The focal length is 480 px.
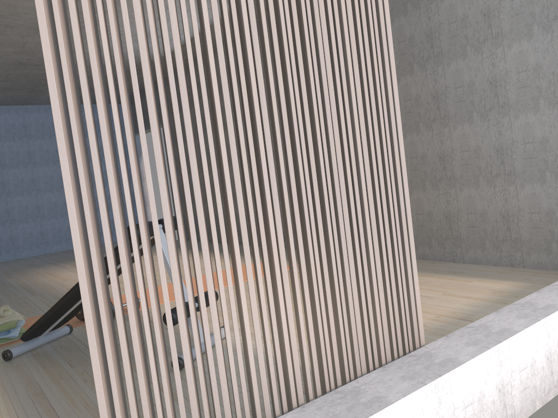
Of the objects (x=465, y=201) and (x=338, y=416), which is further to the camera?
(x=465, y=201)

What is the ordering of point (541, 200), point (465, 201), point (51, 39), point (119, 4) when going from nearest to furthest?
point (51, 39)
point (541, 200)
point (465, 201)
point (119, 4)

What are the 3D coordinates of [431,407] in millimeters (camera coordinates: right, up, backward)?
(438, -573, -1391)

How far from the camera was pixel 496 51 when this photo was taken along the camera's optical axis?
3.50 m

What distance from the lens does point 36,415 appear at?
2112 mm

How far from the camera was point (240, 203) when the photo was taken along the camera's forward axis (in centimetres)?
127

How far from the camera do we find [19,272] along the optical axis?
22.6ft

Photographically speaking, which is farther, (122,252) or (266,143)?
(266,143)

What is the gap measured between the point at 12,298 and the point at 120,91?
4.67 metres

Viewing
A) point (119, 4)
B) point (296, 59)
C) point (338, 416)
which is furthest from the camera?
point (119, 4)

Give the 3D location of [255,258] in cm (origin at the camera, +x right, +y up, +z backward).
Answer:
(-6, -13, -130)

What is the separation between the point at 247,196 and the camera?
1287mm

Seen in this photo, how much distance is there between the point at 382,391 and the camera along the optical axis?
1377 mm

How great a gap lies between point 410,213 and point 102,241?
29.3 feet

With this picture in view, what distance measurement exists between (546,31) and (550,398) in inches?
97.8

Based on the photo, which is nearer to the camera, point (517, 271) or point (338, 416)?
point (338, 416)

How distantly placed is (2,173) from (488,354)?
9106mm

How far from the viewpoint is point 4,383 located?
2.55 meters

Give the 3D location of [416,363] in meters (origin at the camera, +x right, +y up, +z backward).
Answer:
(0.44, -0.49, -1.53)

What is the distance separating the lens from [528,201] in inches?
137

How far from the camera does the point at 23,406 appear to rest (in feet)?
7.31

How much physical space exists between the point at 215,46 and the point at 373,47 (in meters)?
5.44

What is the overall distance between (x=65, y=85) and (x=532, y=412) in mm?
1819
